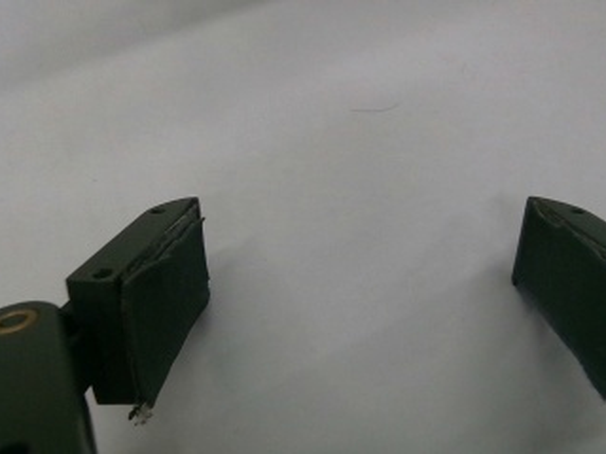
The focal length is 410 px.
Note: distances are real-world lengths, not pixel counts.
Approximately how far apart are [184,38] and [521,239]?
0.14 meters

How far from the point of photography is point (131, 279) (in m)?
0.07

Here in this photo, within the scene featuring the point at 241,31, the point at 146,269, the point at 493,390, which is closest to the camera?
the point at 146,269

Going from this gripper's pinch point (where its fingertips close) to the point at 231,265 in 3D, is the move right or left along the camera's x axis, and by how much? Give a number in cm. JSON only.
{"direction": "left", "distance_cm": 3.8}

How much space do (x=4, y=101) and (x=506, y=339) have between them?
0.18 m

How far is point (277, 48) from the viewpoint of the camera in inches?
5.87

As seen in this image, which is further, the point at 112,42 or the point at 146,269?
the point at 112,42

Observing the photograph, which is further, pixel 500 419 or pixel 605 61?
pixel 605 61

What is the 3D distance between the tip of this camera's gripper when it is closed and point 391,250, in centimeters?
0.7

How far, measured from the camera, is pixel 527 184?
4.54 inches

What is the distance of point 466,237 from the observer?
0.11m

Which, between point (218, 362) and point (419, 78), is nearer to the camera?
point (218, 362)

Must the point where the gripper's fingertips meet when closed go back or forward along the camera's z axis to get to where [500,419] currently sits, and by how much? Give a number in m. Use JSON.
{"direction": "back", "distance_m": 0.020}

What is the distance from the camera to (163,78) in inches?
5.82

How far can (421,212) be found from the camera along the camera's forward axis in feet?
0.38

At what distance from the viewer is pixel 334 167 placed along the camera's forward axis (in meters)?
0.12

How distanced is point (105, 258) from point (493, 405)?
0.09 metres

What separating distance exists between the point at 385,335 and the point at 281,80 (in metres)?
0.09

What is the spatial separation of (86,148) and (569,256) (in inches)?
5.50

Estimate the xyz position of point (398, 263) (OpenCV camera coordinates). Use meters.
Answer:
(0.026, 0.010, 0.109)

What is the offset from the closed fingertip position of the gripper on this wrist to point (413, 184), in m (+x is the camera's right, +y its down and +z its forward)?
(0.014, -0.015, 0.009)

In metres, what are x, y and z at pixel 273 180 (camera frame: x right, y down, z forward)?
(-0.009, -0.014, 0.125)

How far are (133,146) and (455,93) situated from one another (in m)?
0.11

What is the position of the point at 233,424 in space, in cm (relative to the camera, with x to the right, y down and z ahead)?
(-1.6, 4.6, 9.7)

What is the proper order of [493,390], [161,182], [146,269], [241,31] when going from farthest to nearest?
[241,31]
[161,182]
[493,390]
[146,269]

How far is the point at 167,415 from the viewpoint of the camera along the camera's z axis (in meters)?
0.10

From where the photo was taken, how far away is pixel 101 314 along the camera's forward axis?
6.6cm
